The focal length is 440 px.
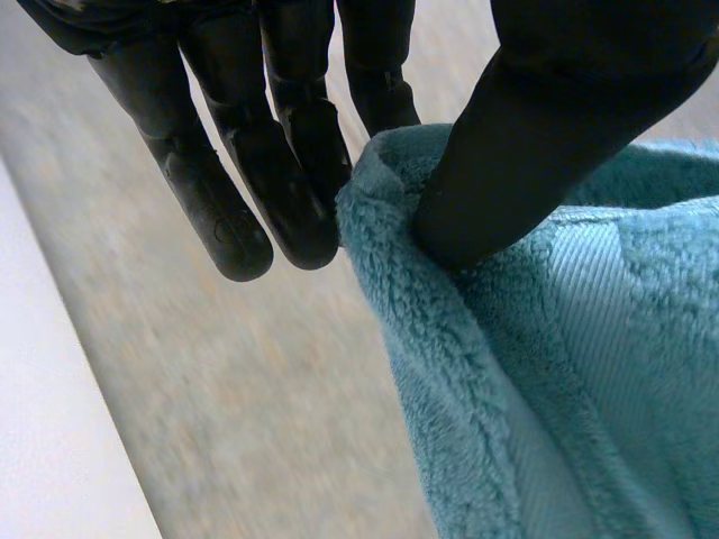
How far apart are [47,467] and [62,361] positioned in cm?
17.2

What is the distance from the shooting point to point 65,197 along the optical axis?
2.453 feet

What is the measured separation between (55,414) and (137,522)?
0.191 metres

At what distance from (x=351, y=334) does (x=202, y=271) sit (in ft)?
0.887

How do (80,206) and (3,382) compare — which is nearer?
(3,382)

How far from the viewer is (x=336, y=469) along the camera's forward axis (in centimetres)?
69.4

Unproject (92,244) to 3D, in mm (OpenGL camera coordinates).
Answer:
(-451, 49, -737)

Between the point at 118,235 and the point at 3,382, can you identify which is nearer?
the point at 3,382

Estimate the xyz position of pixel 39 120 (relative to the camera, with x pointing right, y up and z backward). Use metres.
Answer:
(-0.562, 0.268, -0.766)

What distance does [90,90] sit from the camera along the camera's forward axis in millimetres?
778

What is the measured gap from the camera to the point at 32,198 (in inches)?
29.29

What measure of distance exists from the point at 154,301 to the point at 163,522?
1.121ft

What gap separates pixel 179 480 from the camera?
2.229ft

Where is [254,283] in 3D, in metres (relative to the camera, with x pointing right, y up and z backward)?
(-0.178, -0.017, -0.742)

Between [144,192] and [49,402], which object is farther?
[144,192]

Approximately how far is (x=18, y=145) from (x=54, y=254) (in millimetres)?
208

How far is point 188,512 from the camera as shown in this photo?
0.671 meters

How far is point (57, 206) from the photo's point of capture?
2.442ft

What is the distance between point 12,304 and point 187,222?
0.269 meters

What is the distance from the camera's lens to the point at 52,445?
0.548 meters

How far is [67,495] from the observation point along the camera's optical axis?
1.735 feet
